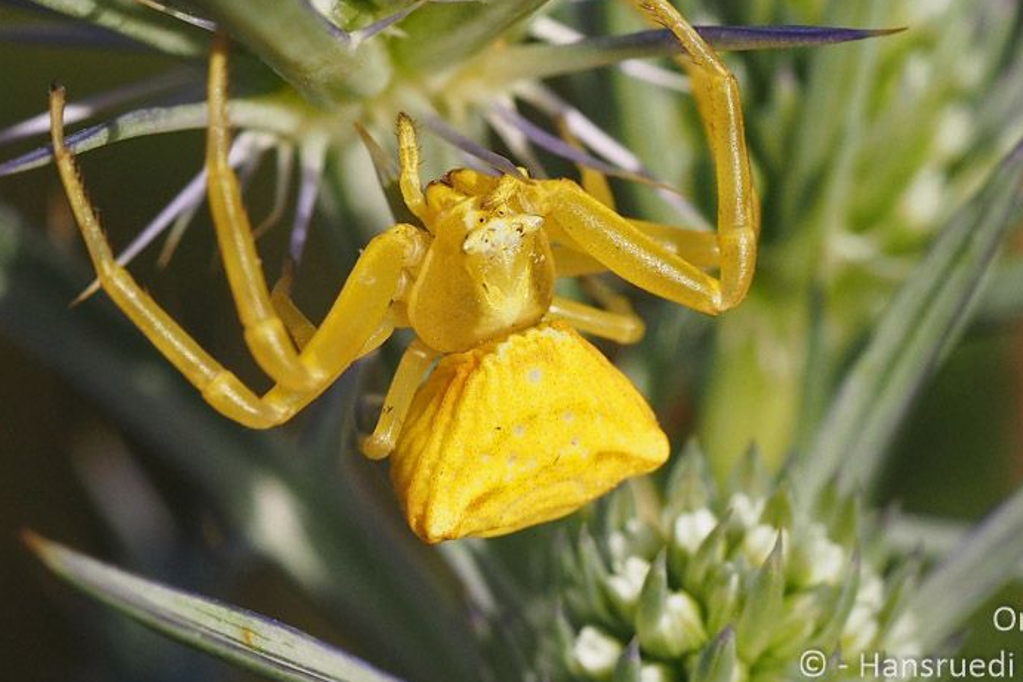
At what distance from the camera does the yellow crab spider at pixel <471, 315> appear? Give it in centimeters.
roughly 5.1 cm
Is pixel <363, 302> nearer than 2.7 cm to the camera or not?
no
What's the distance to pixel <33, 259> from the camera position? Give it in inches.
roughly 2.3 in
